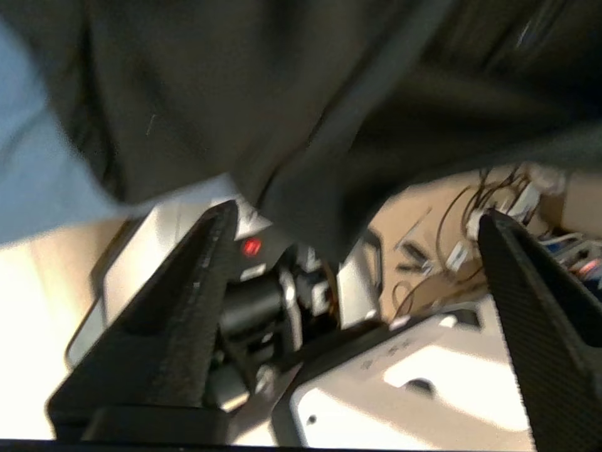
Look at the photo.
Camera distance of the point at (188, 30)?
a: 0.42 m
b: 0.12 m
c: 0.81 m
d: 0.22 m
d: 0.22 m
Which is closest to the camera between the point at (111, 150) and the point at (42, 221)?
a: the point at (42, 221)
b: the point at (111, 150)
b: the point at (111, 150)
how far behind the point at (158, 26), depth-wise, is the point at (56, 171)?
a: 0.02 m
b: 0.03 m
b: 0.03 m
please estimate depth for the point at (58, 116)
a: 0.11 m
b: 0.23 m
b: 0.23 m
The point at (132, 168) is how far from the camera?
a: 1.18 m
b: 0.11 m
c: 0.54 m
d: 0.25 m
d: 0.25 m
how far between the point at (158, 26) and the point at (132, 168)
a: 0.04 m
b: 0.08 m
b: 0.08 m
